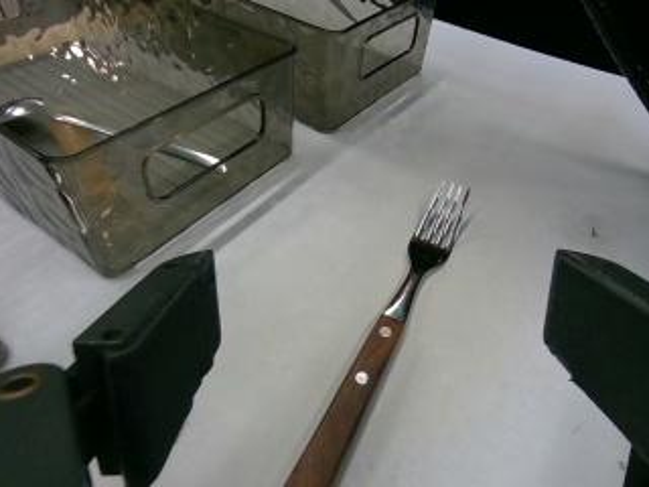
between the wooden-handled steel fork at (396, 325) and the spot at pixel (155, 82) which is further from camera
spot at pixel (155, 82)
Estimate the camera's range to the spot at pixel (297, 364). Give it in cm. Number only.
20.6
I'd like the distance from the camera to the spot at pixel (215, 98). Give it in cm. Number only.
22.5
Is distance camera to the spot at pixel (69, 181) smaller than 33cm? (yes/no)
Yes.
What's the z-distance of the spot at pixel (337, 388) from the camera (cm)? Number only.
19.8
